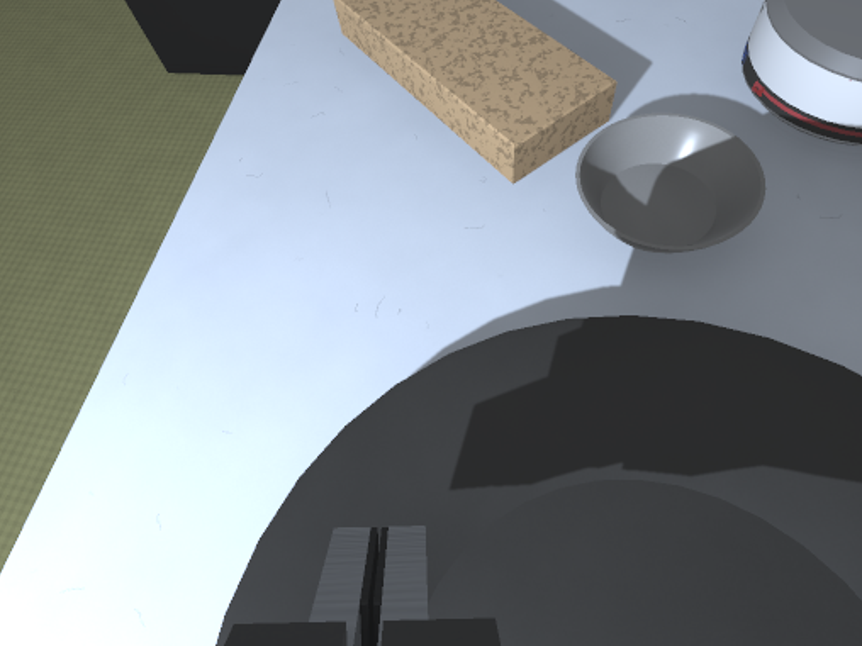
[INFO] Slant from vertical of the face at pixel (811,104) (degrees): 0 deg
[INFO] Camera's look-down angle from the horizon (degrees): 61 deg
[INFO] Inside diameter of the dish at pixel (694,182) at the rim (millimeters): 60 millimetres
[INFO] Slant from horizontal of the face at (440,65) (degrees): 0 deg
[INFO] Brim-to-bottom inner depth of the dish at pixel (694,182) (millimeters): 15 millimetres
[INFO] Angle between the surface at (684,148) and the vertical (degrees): 33 deg
